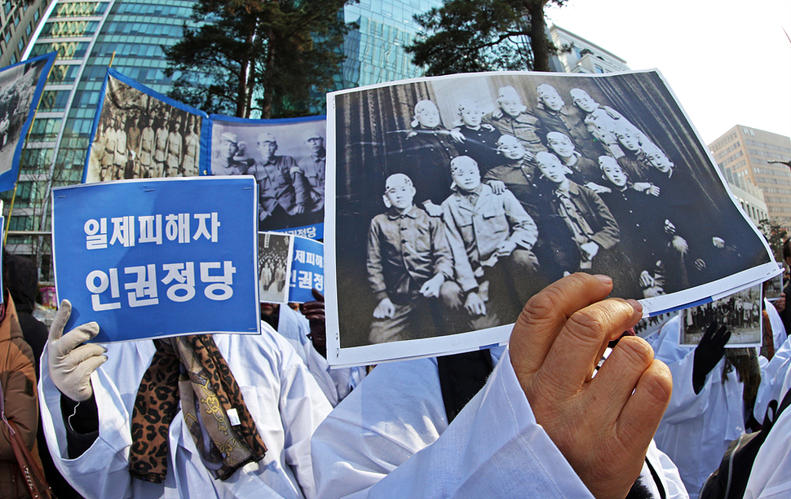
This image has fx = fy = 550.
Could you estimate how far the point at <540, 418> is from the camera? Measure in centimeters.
The camera is separated from the point at <540, 418> by 49.5 centimetres.
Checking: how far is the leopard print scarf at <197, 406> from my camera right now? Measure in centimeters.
From the lens, the leopard print scarf at <197, 406> is about 115.2 centimetres away.
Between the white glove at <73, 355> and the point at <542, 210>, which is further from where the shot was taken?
Given the point at <542, 210> and the white glove at <73, 355>, the farther one from the lens is the white glove at <73, 355>.
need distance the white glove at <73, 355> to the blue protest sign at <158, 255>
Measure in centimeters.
The estimated distance from the blue protest sign at <158, 255> to the white glove at <73, 355> is 22.5 centimetres.
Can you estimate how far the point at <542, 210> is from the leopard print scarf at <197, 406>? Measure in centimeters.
Straight-line distance, the leopard print scarf at <197, 406> to the point at <542, 210>: 85.2 centimetres.
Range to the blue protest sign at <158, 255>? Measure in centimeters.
The camera depth at the blue protest sign at <158, 255> is 97.9 centimetres.
